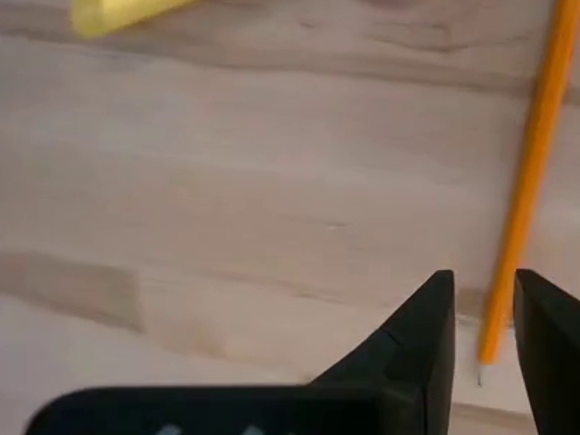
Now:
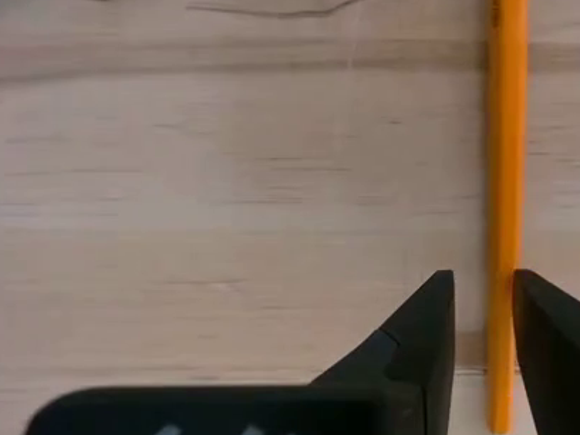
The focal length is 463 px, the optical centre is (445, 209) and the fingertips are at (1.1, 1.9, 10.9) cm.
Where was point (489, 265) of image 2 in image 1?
[503, 244]
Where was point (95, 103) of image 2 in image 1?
[284, 89]
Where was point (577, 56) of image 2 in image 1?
out of view
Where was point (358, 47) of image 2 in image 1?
[463, 75]
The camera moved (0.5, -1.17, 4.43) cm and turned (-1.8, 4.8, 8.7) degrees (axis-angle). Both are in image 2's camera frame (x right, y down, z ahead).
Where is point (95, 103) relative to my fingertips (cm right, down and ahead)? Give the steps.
In image 1: (284, 89)
Lens distortion: small
With the camera's turn undone = (284, 89) rotated by (1.8, -4.8, -8.7) degrees = (219, 99)
Shift in x = 219 - 95 = 124 px
Pixels from centre = 219 - 445 = -226 px
Depth = (focal length * move right - pixels from centre * move ahead) / shift = (463 * 0.5 - (-226) * 4.43) / 124 = (231.5 - (-1001.18)) / 124 = 1232.68 / 124 = 9.9 cm
Right of the camera = (x - centre x) * depth / focal length = (95 - 445) * 9.9 / 463 = -7.5 cm
Down from the camera = (y - centre y) * depth / focal length = (103 - 209) * 9.9 / 463 = -2.3 cm
From the fingertips = (right, down, depth) - fingertips = (-7.5, -2.3, 9.9) - (1.1, 1.9, 10.9) = (-8.6, -4.2, -1.0) cm
Would the fingertips close on that exact spot? no
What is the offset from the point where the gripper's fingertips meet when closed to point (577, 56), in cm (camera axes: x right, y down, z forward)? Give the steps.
In image 1: out of view, so can't triangulate
Depth by eye: about 9.7 cm
Right of the camera = (x - centre x) * depth / focal length = (577 - 445) * 9.7 / 463 = 2.8 cm
Down from the camera = (y - centre y) * depth / focal length = (56 - 209) * 9.7 / 463 = -3.2 cm
From the fingertips = (right, down, depth) - fingertips = (2.8, -3.2, 9.7) - (1.1, 1.9, 10.9) = (1.7, -5.1, -1.2) cm
Would the fingertips close on that exact spot? no
